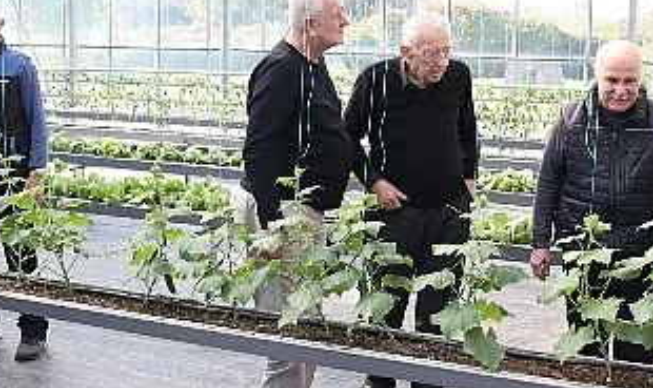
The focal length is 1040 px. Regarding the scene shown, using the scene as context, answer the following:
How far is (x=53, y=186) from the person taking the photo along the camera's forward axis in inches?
162

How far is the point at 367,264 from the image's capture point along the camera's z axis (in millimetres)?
3216

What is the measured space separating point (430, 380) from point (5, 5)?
13.6 m

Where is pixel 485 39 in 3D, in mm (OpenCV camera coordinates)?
(1813, -1765, 11726)

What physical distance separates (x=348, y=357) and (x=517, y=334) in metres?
1.84

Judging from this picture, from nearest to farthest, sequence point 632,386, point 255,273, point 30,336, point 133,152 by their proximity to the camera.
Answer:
point 632,386
point 255,273
point 30,336
point 133,152

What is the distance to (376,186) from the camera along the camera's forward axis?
353cm

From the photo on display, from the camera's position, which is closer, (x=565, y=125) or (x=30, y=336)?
(x=565, y=125)

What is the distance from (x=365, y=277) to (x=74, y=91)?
10.7m

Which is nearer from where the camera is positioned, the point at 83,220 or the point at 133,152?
the point at 83,220

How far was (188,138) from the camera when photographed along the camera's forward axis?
32.4 ft

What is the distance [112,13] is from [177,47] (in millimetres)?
1197

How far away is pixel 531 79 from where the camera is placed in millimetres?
11487

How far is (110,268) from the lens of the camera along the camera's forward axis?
5.96 m

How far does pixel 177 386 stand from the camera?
394cm

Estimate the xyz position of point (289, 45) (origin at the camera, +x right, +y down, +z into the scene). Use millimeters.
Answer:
(-115, -471, 3302)

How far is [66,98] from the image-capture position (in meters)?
13.0

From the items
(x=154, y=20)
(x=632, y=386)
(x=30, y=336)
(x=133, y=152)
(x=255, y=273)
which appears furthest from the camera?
(x=154, y=20)

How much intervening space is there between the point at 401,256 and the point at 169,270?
2.74 ft

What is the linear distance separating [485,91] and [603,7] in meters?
1.62

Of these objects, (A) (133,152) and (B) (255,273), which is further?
(A) (133,152)

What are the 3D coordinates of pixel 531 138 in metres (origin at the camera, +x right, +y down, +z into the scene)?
(1.87, -0.51, 9.38)

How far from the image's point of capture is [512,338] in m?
4.59
